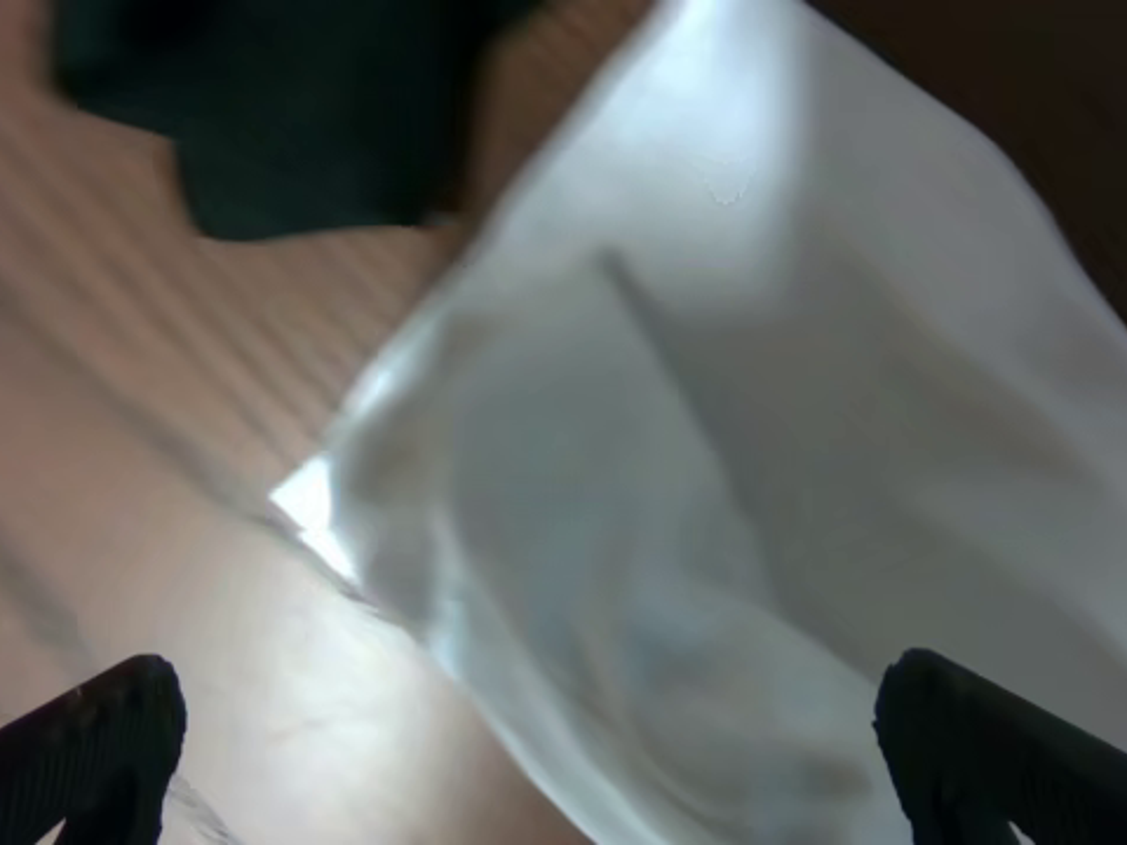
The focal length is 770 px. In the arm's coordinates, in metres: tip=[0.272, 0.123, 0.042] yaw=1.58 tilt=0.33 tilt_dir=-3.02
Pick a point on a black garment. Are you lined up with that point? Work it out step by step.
Black garment: at (306, 92)
Where the gripper would land: (539, 562)
Error right in the picture ≈ -0.034 m
Error up in the picture ≈ 0.078 m
Picture right, in the arm's axes = (cos(yaw), sin(yaw)) = (cos(1.58), sin(1.58)) = (-0.009, 1.000)
Picture up, in the arm's axes = (-sin(yaw), cos(yaw)) = (-1.000, -0.009)
Move = error right × picture right + error up × picture up = -0.034 × (-0.009, 1.000) + 0.078 × (-1.000, -0.009) = (-0.078, -0.035) m
New position = tip + move = (0.272, 0.123) + (-0.078, -0.035) = (0.194, 0.088) m
Length of the move = √((-0.078)² + (-0.035)²) = 0.085 m
Lined up (within 0.02 m)? 0.085 ≥ 0.02, so no
